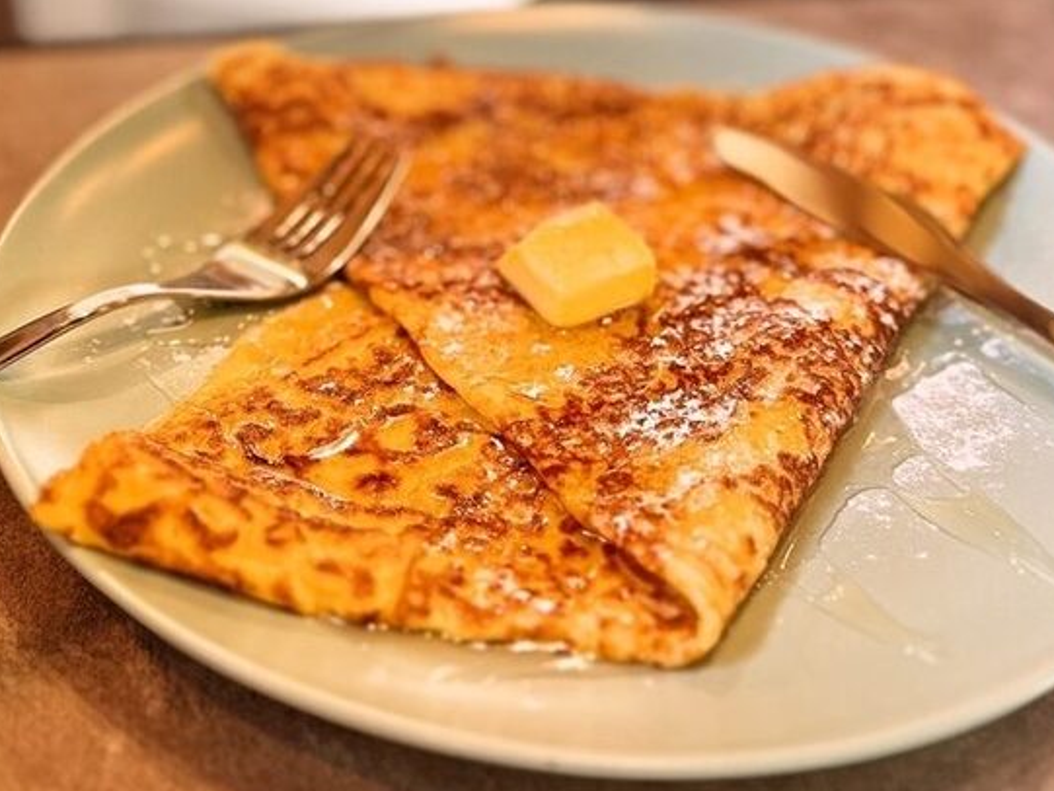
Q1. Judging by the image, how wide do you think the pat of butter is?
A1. 3.4 centimeters.

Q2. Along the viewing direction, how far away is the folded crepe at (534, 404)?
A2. 43.9 centimeters.

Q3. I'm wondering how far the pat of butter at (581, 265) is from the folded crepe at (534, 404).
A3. 4.0 centimeters.

